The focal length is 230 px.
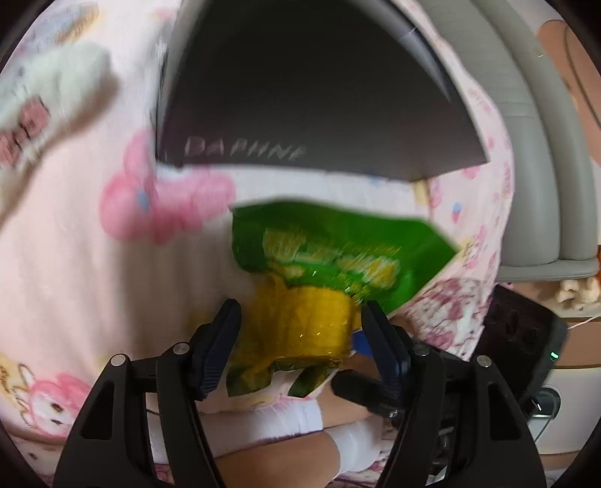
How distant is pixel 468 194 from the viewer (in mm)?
343

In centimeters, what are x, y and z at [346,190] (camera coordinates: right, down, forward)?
(4.7, -5.6, 22.2)

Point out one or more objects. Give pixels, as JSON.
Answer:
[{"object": "pink cartoon blanket", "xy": [75, 244]}]

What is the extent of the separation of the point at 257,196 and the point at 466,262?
41.8cm

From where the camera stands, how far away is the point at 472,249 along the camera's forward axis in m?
0.38

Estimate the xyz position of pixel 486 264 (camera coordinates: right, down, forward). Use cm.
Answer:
(45.3, 4.5, 42.3)

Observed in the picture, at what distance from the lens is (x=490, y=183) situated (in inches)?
14.52

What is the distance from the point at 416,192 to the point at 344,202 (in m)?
0.16

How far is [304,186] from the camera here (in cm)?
19.3

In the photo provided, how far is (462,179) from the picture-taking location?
0.34m

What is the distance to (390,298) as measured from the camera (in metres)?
0.16

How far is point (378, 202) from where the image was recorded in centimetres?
25.6

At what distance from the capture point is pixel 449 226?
34.0 cm
